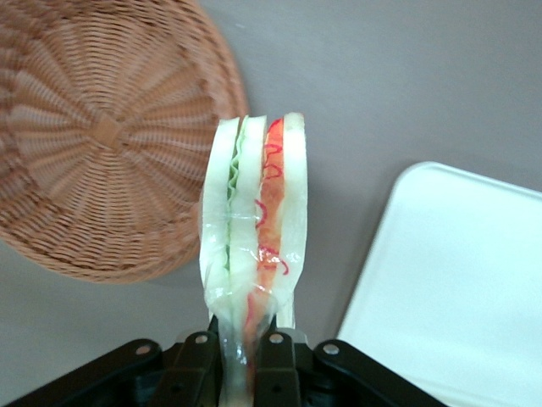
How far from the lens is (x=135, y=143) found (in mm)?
329

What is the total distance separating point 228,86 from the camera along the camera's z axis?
0.270 metres

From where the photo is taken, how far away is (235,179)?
0.154 meters

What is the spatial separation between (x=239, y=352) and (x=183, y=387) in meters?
0.035

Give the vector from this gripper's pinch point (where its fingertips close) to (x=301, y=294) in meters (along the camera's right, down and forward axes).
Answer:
(0.044, 0.047, 0.213)

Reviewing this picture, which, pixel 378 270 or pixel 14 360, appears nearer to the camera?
pixel 378 270

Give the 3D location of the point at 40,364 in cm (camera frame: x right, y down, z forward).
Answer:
(-30.1, 20.2, 42.2)

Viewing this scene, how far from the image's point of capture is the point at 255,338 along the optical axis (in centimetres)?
12.1

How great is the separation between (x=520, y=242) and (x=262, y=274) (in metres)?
0.340

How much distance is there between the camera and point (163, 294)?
0.387 metres

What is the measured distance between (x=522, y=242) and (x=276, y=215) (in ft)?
1.091

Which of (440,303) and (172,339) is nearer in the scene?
(440,303)

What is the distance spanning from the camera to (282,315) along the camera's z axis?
130 millimetres

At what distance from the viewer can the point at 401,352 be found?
38.6cm

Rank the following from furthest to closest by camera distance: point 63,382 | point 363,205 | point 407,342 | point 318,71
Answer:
point 407,342 > point 363,205 > point 318,71 > point 63,382

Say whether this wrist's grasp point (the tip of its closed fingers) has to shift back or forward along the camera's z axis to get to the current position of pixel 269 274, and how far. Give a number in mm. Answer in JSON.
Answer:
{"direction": "back", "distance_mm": 31}

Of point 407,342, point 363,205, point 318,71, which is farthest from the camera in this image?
point 407,342

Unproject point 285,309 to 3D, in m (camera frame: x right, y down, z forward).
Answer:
(0.005, 0.041, 0.132)

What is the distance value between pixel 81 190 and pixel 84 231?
0.143 ft

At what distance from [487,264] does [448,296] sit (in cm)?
5.3

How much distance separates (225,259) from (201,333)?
3.1 centimetres

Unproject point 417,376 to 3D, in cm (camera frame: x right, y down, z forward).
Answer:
(17.4, 20.2, 39.2)

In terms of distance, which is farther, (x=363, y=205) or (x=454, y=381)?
(x=454, y=381)

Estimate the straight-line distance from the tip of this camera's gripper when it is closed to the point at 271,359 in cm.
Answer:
6.0

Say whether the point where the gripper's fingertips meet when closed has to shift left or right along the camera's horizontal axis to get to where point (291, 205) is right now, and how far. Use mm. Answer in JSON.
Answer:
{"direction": "right", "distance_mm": 20}

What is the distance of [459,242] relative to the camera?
0.348 meters

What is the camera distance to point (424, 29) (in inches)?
11.93
